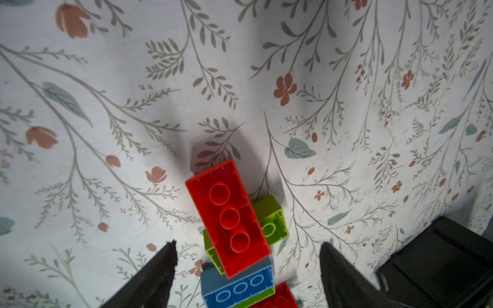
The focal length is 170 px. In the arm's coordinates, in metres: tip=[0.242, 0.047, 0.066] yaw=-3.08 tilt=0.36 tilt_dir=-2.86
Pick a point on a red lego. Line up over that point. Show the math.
Red lego: pixel (216, 188)
Where the gripper would land: (237, 228)
Error right in the image ≈ -0.010 m
Error up in the image ≈ 0.022 m
Image right, in the arm's axes = (cos(yaw), sin(yaw)) = (cos(-3.08), sin(-3.08)) = (-0.998, -0.062)
Image up, in the arm's axes = (-sin(yaw), cos(yaw)) = (0.062, -0.998)
Move = error right · image right + error up · image up = -0.010 · (-0.998, -0.062) + 0.022 · (0.062, -0.998) = (0.011, -0.021) m
New position = tip + move = (0.242, 0.047) + (0.011, -0.021) = (0.253, 0.026) m
Distance to move = √(0.011² + (-0.021)²) = 0.024 m
Lined up to begin with (within 0.02 m)? 0.024 ≥ 0.02, so no
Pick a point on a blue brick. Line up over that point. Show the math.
Blue brick: pixel (225, 292)
Where the gripper would land: (237, 228)
Error right in the image ≈ -0.009 m
Error up in the image ≈ -0.082 m
Image right, in the arm's axes = (cos(yaw), sin(yaw)) = (cos(-3.08), sin(-3.08)) = (-0.998, -0.062)
Image up, in the arm's axes = (-sin(yaw), cos(yaw)) = (0.062, -0.998)
Move = error right · image right + error up · image up = -0.009 · (-0.998, -0.062) + (-0.082) · (0.062, -0.998) = (0.004, 0.082) m
New position = tip + move = (0.242, 0.047) + (0.004, 0.082) = (0.246, 0.129) m
Distance to move = √(0.004² + 0.082²) = 0.082 m
Lined up to begin with (within 0.02 m)? 0.082 ≥ 0.02, so no
